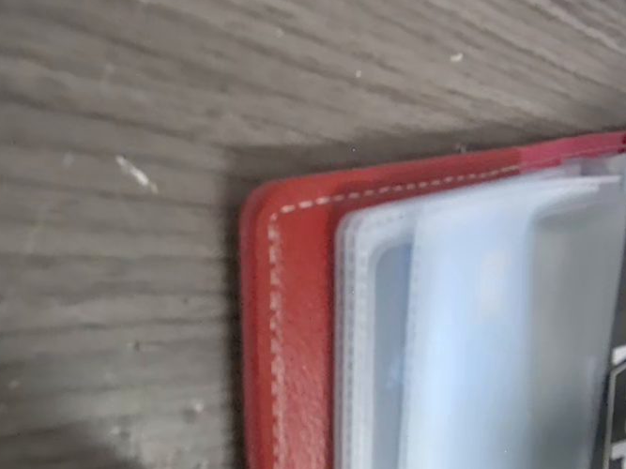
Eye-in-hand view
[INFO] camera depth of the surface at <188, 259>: 0.08 meters
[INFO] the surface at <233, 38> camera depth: 0.08 meters
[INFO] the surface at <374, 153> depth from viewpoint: 0.10 meters
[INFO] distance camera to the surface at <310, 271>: 0.08 meters
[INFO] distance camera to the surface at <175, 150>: 0.07 meters
